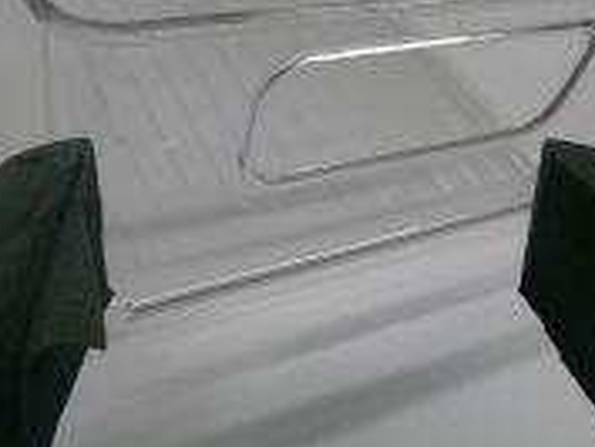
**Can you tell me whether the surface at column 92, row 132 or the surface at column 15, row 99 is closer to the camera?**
the surface at column 92, row 132

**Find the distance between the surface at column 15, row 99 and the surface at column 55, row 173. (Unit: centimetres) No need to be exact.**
12 cm

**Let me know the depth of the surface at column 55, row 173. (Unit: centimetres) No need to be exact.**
10 cm

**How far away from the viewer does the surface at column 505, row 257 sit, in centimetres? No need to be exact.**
21 cm

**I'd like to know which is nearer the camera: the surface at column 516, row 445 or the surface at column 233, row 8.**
the surface at column 516, row 445

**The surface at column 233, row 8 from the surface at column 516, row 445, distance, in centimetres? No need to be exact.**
17 cm

